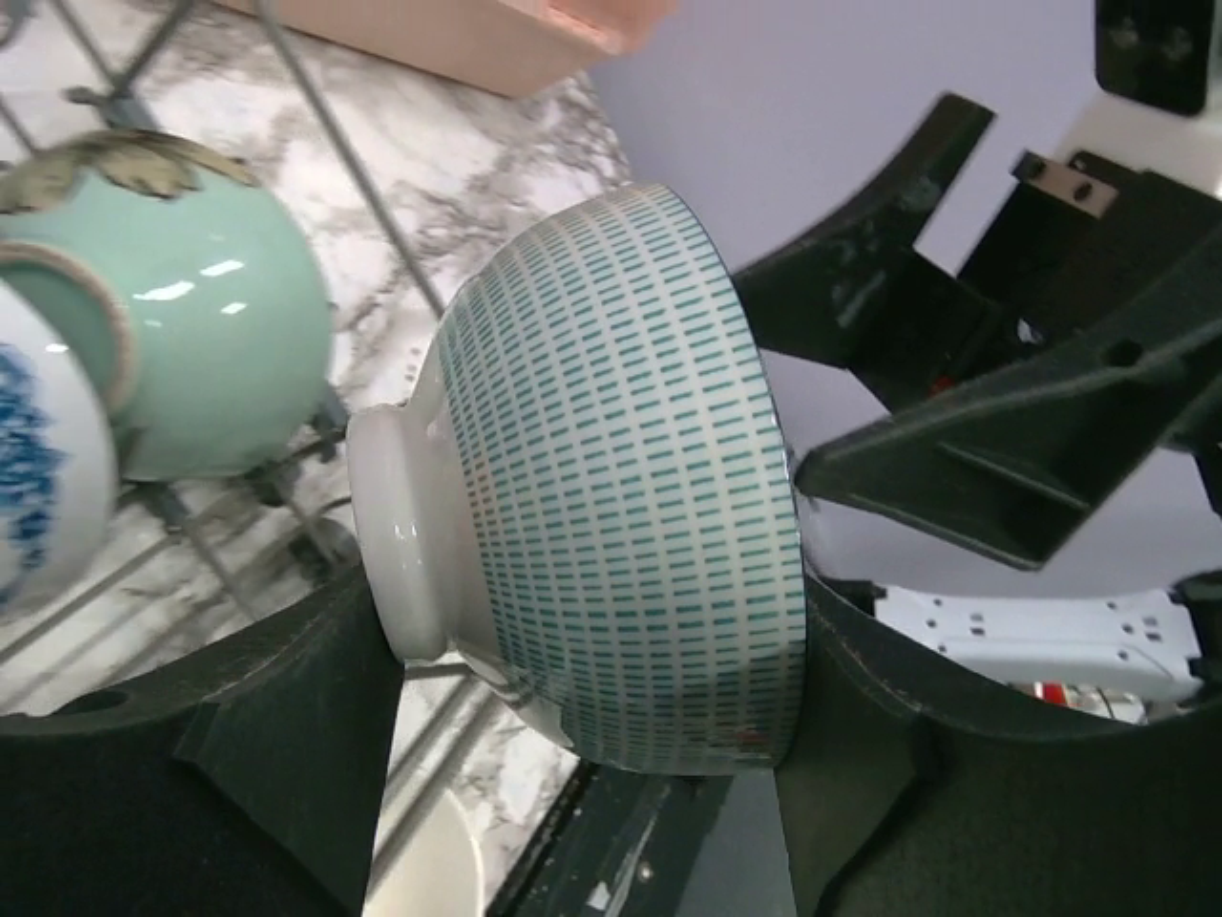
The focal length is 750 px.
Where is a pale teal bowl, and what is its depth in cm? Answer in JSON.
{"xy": [167, 266], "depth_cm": 21.2}
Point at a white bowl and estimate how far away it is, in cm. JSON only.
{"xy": [58, 449], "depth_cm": 18.6}
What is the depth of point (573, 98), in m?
0.679
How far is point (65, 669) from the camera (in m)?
0.281
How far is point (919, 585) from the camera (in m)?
0.844
